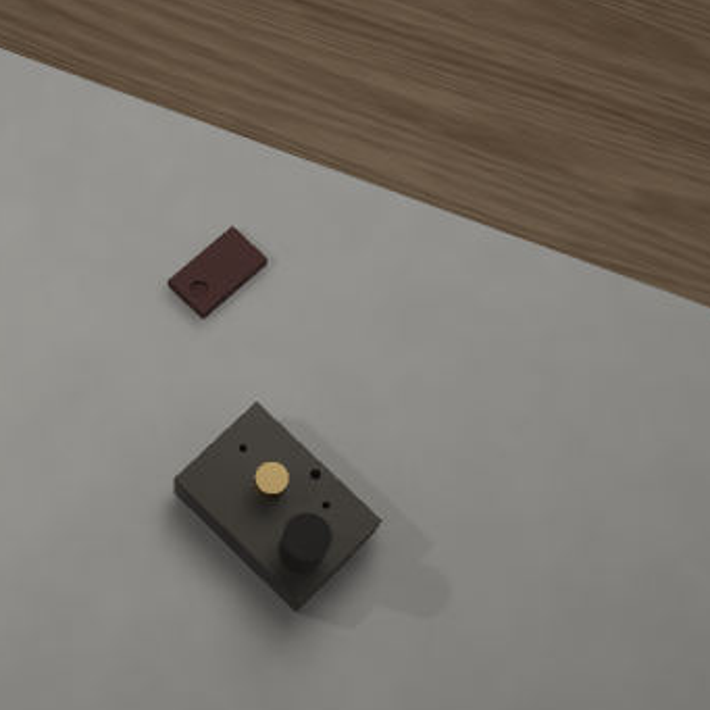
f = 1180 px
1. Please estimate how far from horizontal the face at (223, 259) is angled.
about 0 degrees
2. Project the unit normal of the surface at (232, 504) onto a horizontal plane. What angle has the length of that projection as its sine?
about 0 degrees
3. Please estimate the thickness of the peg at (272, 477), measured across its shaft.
about 1 inch
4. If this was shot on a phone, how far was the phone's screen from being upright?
about 66 degrees
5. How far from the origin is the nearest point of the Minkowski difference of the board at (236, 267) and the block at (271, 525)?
about 3 inches
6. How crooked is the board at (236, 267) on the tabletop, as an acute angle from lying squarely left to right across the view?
about 46 degrees
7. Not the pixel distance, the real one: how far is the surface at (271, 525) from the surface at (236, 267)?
about 8 inches
